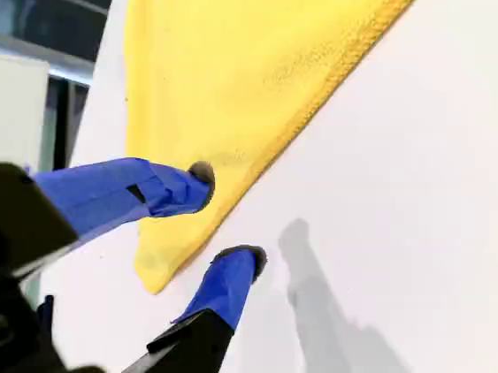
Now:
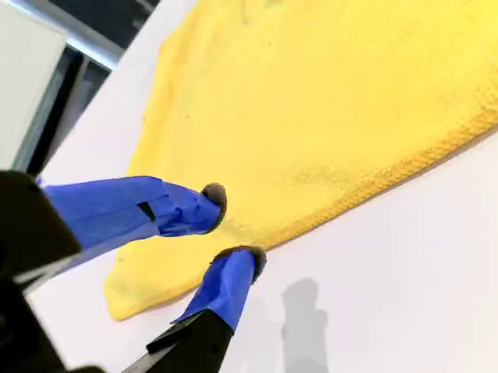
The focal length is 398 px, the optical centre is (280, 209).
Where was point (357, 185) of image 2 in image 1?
[341, 51]
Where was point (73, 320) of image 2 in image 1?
[114, 309]
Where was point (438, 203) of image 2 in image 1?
[433, 29]
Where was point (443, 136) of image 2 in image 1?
out of view
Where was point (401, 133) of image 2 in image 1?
out of view
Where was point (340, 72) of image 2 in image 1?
out of view
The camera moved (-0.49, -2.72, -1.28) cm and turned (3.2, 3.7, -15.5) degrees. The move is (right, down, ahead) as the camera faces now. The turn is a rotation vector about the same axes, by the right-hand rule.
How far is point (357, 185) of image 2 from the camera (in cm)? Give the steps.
Match in image 1: (341, 51)
Lens distortion: small
Without the rotation = (341, 51) rotated by (-3.2, -3.7, 15.5) degrees = (350, 95)
Disparity in y = 95 - 185 = -90 px
Pixels from centre = 95 - 209 = -114 px
Depth = (focal length * move down - pixels from centre * move ahead) / disparity = (398 * (-2.72) - (-114) * (-1.28)) / (-90) = (-1082.56 - 145.92) / (-90) = -1228.48 / (-90) = 13.6 cm
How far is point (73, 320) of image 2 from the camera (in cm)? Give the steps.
Match in image 1: (114, 309)
Lens distortion: small
Without the rotation = (114, 309) rotated by (-3.2, -3.7, 15.5) degrees = (56, 282)
Disparity in y = 282 - 320 = -38 px
Pixels from centre = 282 - 209 = 73 px
Depth = (focal length * move down - pixels from centre * move ahead) / disparity = (398 * (-2.72) - 73 * (-1.28)) / (-38) = (-1082.56 - (-93.44)) / (-38) = -989.12 / (-38) = 26.0 cm
